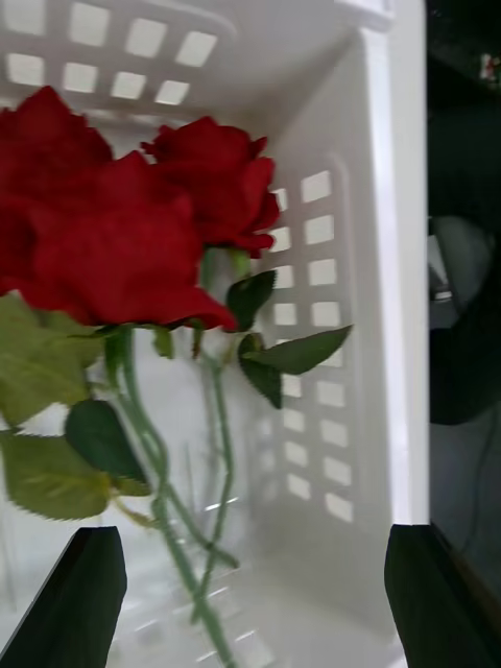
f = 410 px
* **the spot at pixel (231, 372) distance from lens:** 28.9 cm
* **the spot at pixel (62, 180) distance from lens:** 17.6 cm
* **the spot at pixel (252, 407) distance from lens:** 29.8 cm
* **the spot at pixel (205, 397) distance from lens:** 28.0 cm
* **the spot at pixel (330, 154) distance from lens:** 22.7 cm
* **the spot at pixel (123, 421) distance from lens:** 25.1 cm
